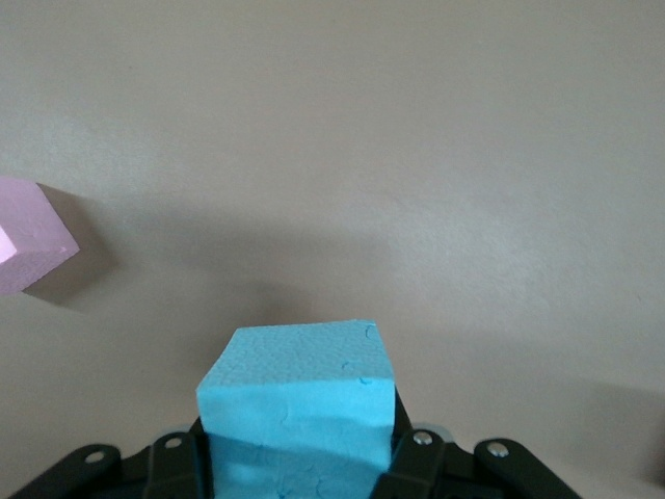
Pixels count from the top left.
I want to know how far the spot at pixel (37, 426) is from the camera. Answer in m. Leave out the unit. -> 0.309
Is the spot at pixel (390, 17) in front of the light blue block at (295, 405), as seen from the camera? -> No
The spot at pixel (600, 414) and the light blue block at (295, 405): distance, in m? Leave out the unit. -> 0.278
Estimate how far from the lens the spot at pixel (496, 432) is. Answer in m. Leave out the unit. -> 0.293
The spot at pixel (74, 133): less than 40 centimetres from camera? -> Yes
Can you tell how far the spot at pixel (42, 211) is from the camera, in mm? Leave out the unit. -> 292
